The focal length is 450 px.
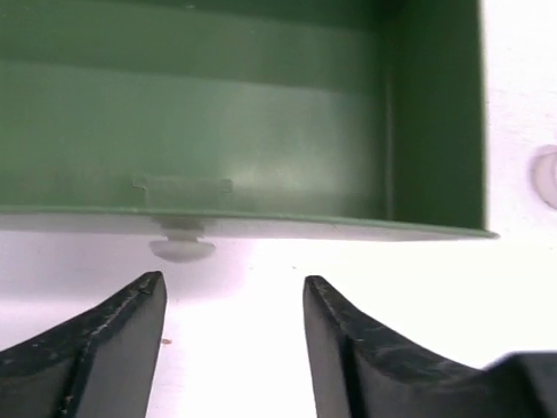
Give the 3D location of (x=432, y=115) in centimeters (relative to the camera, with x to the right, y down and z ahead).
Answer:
(5.5, -3.4, 16.8)

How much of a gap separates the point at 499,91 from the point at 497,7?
0.255 feet

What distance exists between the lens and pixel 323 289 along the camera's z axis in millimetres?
126

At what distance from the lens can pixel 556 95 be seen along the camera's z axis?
409mm

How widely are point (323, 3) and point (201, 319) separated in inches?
8.41

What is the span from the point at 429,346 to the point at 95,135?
286 mm

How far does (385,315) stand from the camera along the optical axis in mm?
341

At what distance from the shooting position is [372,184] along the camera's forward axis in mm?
194

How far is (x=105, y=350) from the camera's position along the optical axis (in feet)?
0.290

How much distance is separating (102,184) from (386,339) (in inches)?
5.14

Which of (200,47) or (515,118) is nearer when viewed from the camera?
(200,47)

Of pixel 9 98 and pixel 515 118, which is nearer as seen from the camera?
pixel 9 98

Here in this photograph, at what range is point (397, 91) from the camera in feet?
0.630

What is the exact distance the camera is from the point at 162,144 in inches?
7.17

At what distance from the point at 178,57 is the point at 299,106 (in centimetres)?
5.5

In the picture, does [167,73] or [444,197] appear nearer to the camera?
[444,197]

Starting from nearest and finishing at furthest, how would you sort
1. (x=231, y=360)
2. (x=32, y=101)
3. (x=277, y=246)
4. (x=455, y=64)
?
(x=455, y=64), (x=32, y=101), (x=231, y=360), (x=277, y=246)

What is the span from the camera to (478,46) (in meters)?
0.143

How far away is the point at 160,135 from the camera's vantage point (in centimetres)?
18.3

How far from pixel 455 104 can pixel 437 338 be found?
0.244 m

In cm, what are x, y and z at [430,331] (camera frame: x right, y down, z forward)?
(11.7, 9.4, 34.7)

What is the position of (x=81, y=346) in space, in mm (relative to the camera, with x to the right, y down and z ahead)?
(-38, 26, 82)

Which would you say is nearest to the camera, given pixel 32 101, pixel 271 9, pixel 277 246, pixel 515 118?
pixel 32 101
